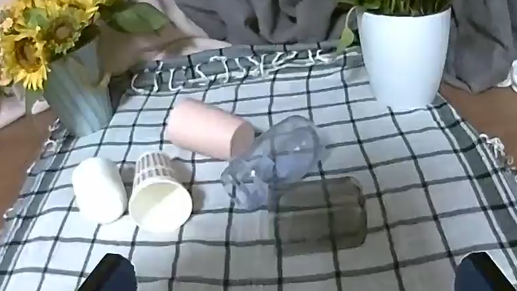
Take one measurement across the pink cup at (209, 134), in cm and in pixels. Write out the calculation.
Physical size ~ 6.7 cm
Endpoints: (203, 155), (217, 107)
Size in the image = sqrt((217 - 203)**2 + (155 - 107)**2) = 50 px
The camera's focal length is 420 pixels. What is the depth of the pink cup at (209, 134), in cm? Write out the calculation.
Distance = focal length * physical size / size in the image = 420 * 6.7 / 50 = 56.3 cm
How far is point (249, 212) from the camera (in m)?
0.477
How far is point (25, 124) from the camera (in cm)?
76.7
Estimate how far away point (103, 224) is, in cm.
48.5
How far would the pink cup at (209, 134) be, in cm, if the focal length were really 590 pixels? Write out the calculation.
Distance = focal length * physical size / size in the image = 590 * 6.7 / 50 = 79.1 cm
